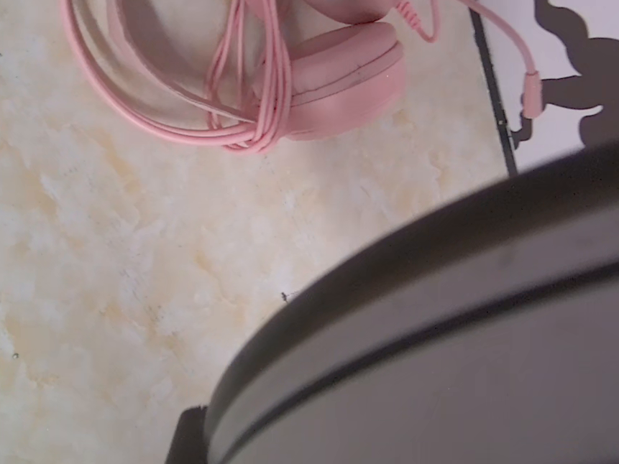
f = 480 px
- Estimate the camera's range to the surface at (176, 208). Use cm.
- Roughly 33.5 cm
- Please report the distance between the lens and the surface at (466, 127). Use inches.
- Roughly 20.0 in
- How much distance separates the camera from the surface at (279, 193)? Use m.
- Roughly 0.388 m
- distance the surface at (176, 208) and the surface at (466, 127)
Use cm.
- Roughly 31.3 cm
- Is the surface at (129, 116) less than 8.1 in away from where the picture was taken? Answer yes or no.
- No
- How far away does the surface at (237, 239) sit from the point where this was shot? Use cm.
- Roughly 37.4 cm
